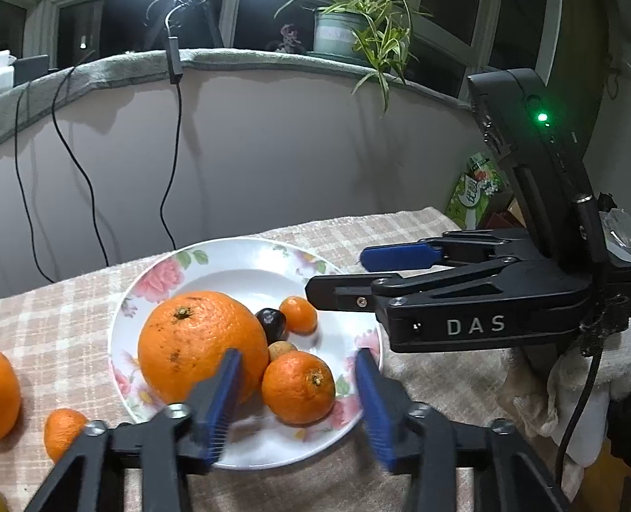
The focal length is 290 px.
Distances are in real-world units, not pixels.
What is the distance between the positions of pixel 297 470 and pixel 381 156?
56.9 cm

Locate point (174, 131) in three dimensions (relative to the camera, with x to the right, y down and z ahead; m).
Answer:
(-0.193, -0.179, 0.346)

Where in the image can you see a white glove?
[607, 373]

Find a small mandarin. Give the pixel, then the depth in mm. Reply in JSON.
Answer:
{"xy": [298, 387], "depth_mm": 128}

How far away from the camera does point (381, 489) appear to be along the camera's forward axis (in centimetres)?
12.8

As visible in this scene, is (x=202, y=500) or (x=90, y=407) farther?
(x=90, y=407)

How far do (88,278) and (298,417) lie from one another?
0.229m

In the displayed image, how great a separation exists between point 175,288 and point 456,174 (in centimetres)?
78.9

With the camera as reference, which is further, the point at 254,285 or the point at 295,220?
the point at 295,220

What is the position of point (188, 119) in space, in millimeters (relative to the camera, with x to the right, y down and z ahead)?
(-173, -194, 347)

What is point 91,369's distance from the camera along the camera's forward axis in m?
0.149

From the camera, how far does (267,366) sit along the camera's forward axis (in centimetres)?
14.9

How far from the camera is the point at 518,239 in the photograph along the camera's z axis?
0.125 meters

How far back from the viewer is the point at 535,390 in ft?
0.364

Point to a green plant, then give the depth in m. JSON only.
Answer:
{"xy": [384, 44], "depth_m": 0.313}

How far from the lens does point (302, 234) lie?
1.053ft

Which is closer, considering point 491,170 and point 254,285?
point 254,285

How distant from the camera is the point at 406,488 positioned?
0.420 ft

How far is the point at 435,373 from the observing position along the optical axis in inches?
8.07

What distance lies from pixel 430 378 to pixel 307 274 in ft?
0.426
